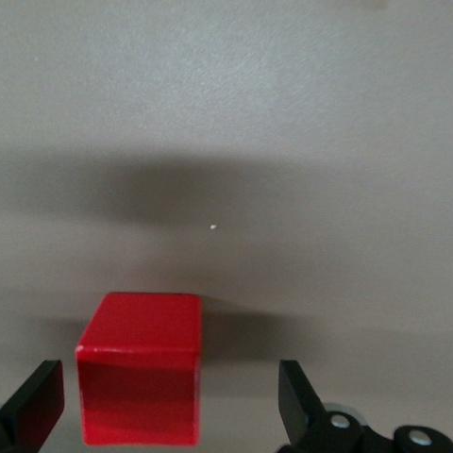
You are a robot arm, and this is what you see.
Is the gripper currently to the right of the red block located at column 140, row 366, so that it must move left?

Yes.

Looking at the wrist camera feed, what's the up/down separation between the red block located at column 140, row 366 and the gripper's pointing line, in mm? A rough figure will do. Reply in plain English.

Viewed through the wrist-mounted camera, the red block located at column 140, row 366 is displaced vertically from the gripper's boresight by 10 mm up.

